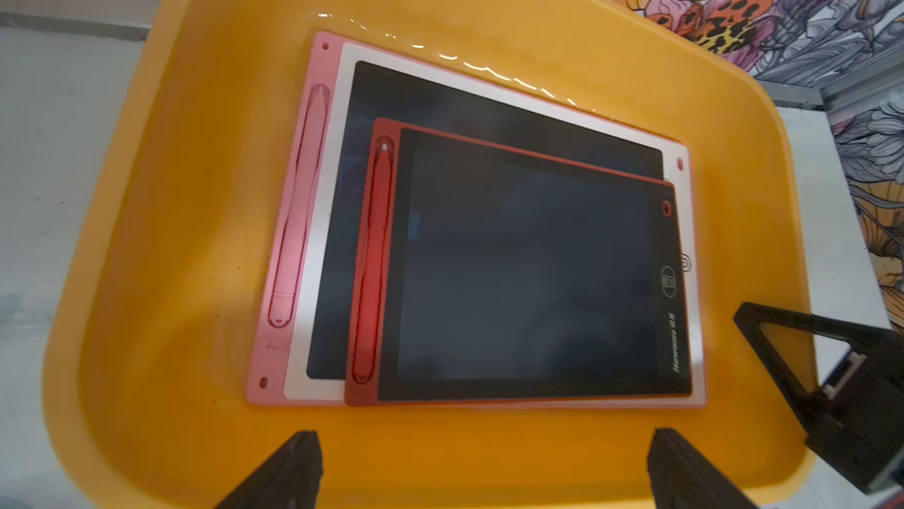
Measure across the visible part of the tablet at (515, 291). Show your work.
True size ≈ 14.4 cm
Edges: (512, 148), (518, 399)
Size in the image = √((518 − 512)² + (399 − 148)²) = 251 px
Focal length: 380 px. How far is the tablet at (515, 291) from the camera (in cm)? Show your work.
Depth = focal length × true size ÷ size in the image = 380 × 14.4 ÷ 251 = 21.8 cm
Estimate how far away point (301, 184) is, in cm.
19.1
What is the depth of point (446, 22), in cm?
21.8
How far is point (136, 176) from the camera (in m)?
0.12
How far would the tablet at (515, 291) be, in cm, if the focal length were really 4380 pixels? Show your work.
Depth = focal length × true size ÷ size in the image = 4380 × 14.4 ÷ 251 = 251.3 cm
